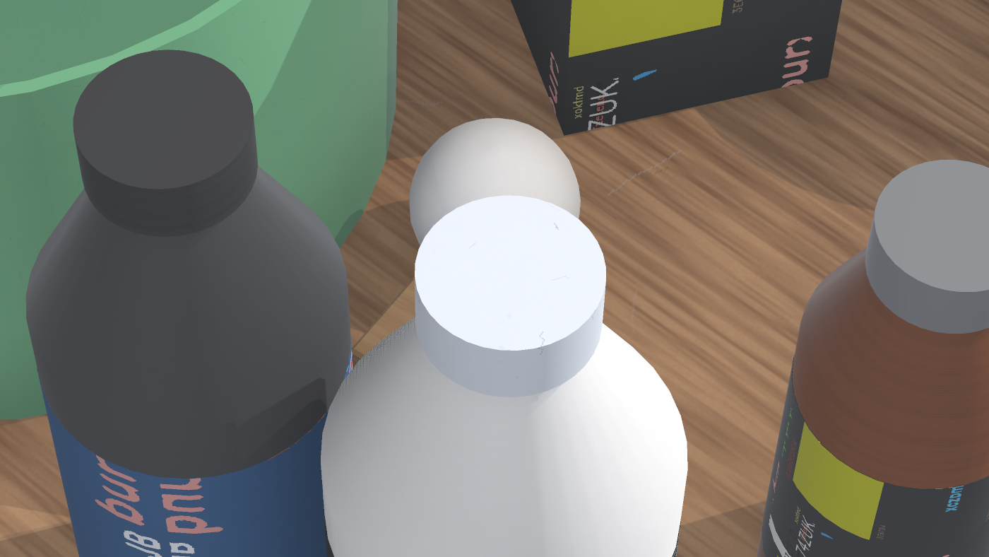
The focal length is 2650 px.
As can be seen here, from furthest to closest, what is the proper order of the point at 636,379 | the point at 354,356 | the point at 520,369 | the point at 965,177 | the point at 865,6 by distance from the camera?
the point at 865,6 → the point at 354,356 → the point at 965,177 → the point at 636,379 → the point at 520,369

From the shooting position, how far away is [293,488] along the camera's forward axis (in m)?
0.494

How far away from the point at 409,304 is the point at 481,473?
0.152m

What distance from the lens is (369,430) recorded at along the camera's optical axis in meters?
0.441

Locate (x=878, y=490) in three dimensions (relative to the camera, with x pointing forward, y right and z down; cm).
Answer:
(50.9, 7.4, 4.1)

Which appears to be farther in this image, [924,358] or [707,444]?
[707,444]

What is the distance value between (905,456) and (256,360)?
12.5 cm

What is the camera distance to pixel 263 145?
22.30 inches

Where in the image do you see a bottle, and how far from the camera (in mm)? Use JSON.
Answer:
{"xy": [186, 326], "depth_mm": 455}

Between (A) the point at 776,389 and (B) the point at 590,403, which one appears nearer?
(B) the point at 590,403

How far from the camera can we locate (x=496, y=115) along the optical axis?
65.6 cm

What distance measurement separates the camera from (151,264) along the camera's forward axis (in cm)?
45.0

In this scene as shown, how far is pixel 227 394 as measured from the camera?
0.463m

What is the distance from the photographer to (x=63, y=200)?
54.0 centimetres

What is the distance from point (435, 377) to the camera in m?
0.425

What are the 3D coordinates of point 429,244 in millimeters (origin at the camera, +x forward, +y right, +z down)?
(417, -10, -5)

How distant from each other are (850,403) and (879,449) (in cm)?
1.1

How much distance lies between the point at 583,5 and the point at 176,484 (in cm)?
18.5
